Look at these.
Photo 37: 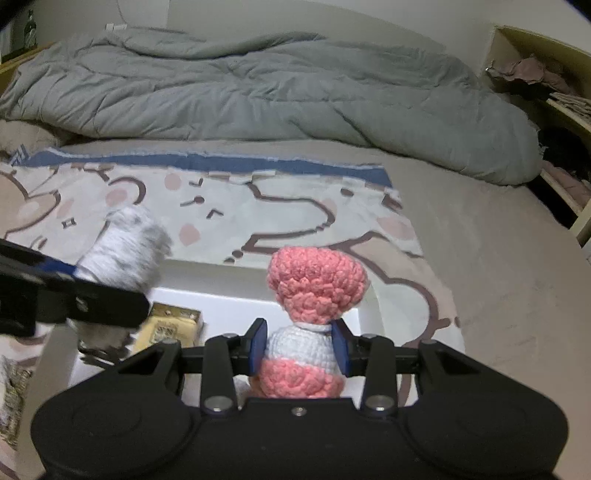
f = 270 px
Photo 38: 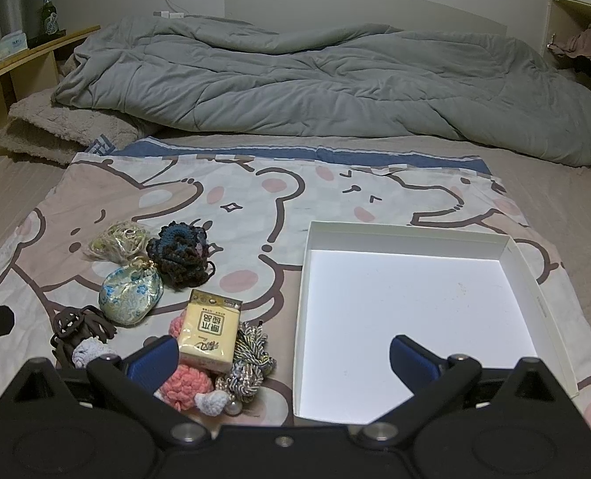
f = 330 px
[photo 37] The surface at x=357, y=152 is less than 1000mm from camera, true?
Yes.
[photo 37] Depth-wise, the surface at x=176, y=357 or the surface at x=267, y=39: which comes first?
The surface at x=176, y=357.
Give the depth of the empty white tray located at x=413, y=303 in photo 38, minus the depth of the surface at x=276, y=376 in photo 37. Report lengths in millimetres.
280mm.
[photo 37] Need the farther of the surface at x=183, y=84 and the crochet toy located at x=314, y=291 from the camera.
The surface at x=183, y=84.
